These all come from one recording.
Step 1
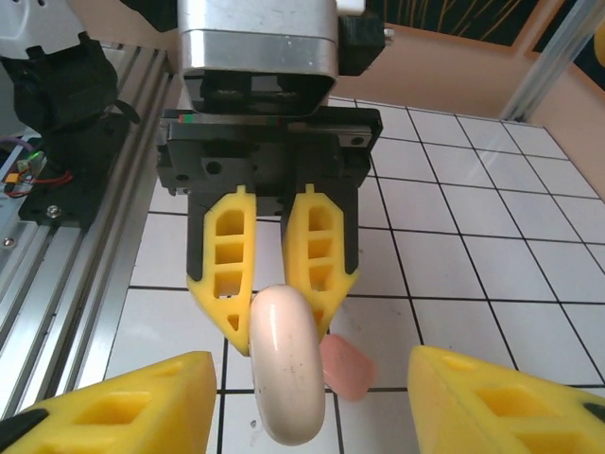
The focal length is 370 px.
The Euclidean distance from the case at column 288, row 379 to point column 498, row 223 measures 509 millimetres.
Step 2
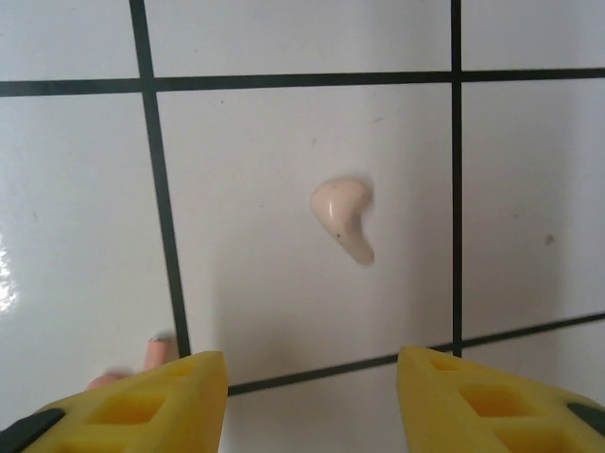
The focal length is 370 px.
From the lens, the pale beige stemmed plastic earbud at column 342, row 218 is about 126 millimetres away.
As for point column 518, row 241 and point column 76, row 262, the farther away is point column 518, row 241.
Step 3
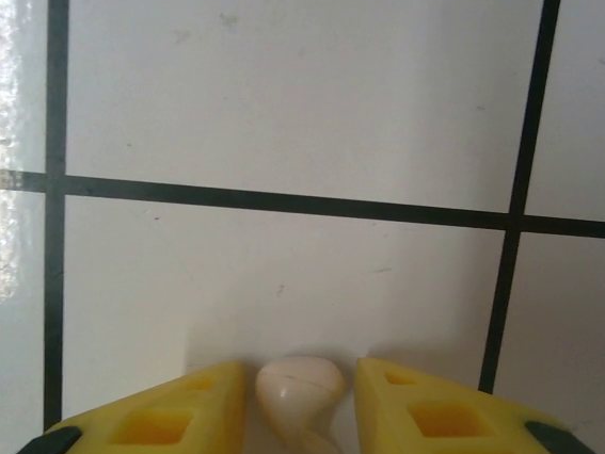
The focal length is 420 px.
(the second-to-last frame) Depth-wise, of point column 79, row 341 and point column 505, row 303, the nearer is point column 79, row 341.
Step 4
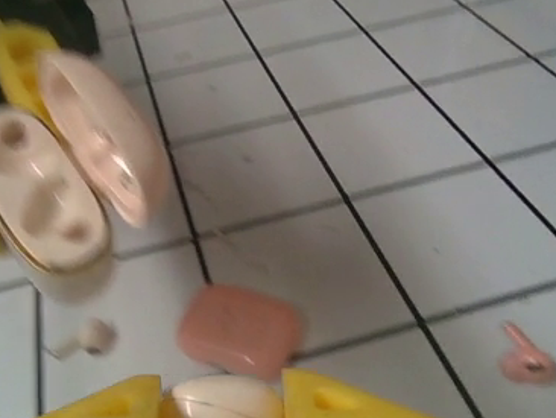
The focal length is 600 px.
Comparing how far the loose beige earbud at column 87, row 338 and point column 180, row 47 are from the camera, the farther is point column 180, row 47.
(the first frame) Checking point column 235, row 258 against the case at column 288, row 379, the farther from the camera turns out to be point column 235, row 258.
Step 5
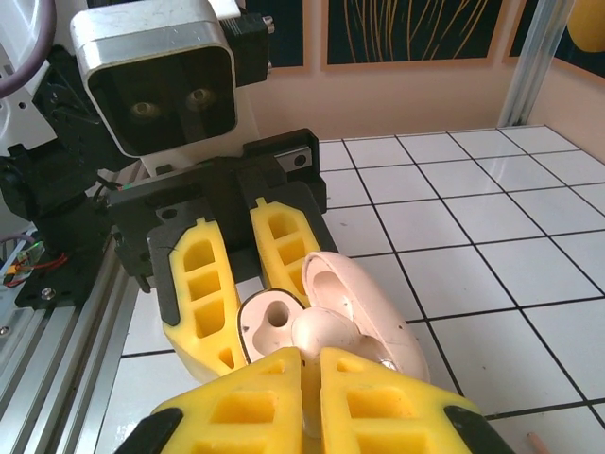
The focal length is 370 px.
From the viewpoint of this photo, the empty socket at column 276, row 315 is 117 millimetres away.
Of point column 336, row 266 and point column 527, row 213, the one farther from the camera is point column 527, row 213.
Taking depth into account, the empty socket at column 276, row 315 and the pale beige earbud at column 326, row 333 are 25 millimetres apart.
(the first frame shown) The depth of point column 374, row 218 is 492 millimetres.
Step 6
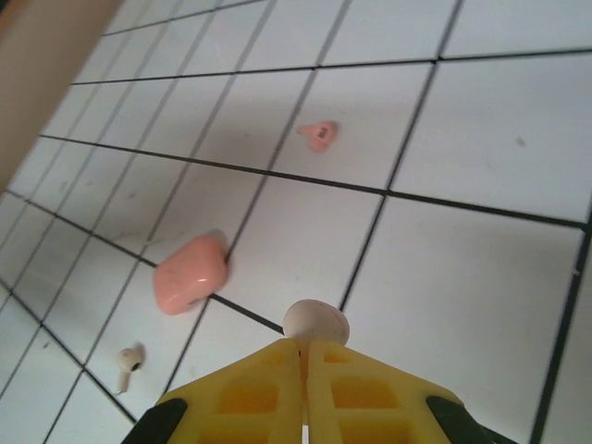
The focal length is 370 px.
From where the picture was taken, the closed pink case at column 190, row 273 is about 253 millimetres away.
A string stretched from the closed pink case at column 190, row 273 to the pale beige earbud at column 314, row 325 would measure 173 millimetres.
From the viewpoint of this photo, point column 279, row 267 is 241 millimetres away.
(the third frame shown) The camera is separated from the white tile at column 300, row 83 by 87 millimetres.
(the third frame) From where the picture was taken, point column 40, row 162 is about 83 millimetres away.
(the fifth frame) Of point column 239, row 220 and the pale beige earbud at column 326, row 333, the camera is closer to the pale beige earbud at column 326, row 333.
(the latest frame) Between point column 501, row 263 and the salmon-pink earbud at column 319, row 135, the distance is 140 millimetres.
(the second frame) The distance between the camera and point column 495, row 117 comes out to 133 millimetres.
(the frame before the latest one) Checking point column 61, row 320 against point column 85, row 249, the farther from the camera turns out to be point column 85, row 249.
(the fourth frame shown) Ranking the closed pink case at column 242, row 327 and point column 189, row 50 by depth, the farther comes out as point column 189, row 50.
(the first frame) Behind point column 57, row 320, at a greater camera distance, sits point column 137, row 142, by 170 millimetres.
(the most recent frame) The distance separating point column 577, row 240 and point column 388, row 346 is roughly 100 millimetres.
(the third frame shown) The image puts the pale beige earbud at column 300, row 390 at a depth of 86 millimetres.
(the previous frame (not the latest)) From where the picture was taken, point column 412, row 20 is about 649 millimetres away.
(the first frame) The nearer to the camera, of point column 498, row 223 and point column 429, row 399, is point column 429, row 399.
